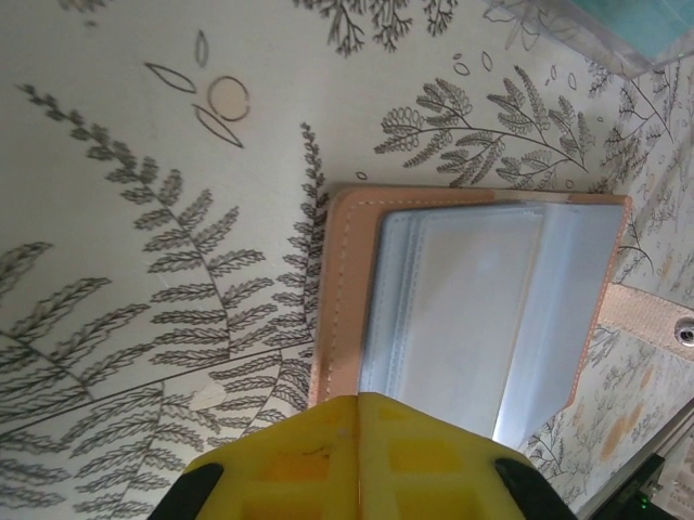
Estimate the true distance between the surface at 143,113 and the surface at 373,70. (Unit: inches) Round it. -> Somewhere around 2 inches.
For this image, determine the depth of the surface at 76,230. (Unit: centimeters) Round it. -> Roughly 6 centimeters.
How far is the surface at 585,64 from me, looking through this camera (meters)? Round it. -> 0.14 meters, roughly.
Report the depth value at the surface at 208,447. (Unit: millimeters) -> Approximately 90 millimeters.
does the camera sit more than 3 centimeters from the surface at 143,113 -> yep
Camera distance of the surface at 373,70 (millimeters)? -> I'd say 89 millimeters.
